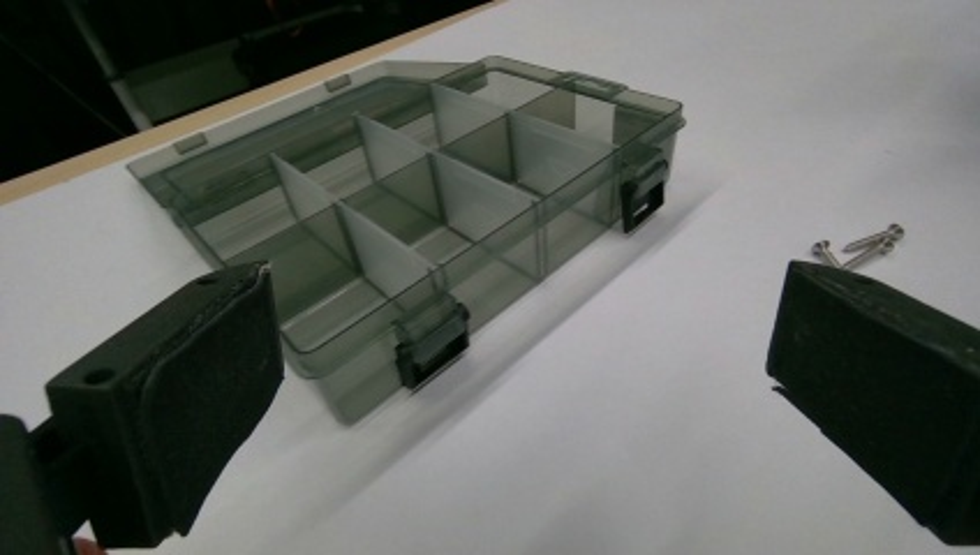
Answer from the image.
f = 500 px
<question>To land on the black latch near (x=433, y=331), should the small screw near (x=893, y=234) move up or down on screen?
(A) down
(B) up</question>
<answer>(A)</answer>
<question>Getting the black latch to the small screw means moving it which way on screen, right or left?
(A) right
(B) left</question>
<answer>(A)</answer>
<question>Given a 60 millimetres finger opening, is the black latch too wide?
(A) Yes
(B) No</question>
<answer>(B)</answer>
